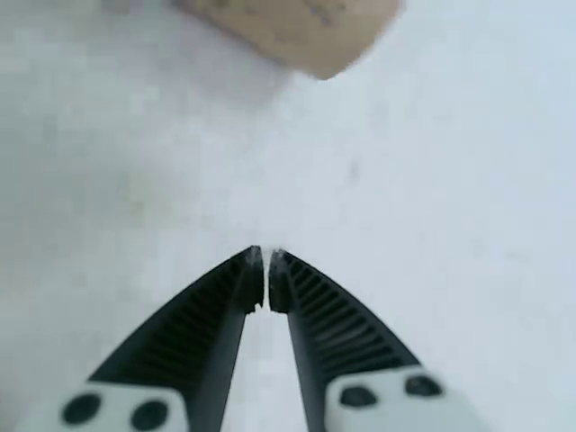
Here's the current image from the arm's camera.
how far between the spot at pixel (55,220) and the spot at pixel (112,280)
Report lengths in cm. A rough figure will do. Looks like 3cm.
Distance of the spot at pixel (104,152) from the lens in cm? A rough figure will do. It's 16cm away.
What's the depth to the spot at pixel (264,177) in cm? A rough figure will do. I'd estimate 20cm.
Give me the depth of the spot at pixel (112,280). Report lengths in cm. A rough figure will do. 16cm, roughly.
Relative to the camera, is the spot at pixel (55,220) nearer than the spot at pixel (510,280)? Yes
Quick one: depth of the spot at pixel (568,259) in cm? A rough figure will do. It's 29cm away.
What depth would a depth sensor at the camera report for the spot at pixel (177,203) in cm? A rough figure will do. The depth is 18cm.
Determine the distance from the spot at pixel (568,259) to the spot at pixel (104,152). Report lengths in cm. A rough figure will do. Estimated: 31cm.
